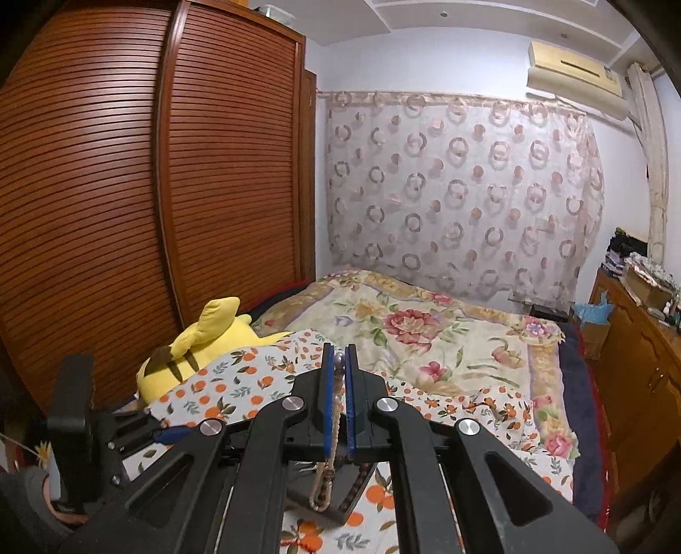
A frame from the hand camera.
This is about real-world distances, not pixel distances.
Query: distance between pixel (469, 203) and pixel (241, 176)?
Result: 1555mm
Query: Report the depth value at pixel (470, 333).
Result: 1046mm
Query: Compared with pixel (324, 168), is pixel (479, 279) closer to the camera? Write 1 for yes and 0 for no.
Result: 1
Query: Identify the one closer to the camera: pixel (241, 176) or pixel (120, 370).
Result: pixel (120, 370)
